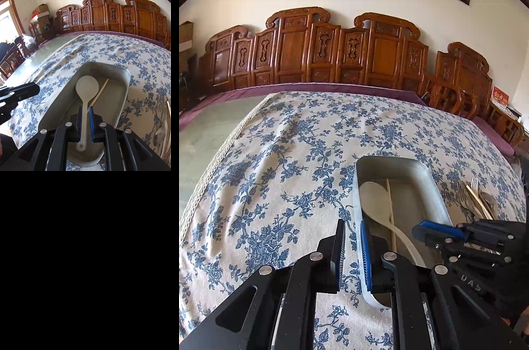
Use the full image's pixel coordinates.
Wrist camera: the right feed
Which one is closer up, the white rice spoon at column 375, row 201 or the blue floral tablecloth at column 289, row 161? white rice spoon
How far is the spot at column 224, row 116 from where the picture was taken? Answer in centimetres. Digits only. 42.9
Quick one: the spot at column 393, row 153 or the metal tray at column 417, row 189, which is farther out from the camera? spot at column 393, row 153
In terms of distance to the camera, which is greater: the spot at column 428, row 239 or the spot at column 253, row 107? spot at column 253, row 107
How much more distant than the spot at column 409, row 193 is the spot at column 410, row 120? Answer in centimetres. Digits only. 22.7
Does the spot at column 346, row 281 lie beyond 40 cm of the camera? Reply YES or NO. NO
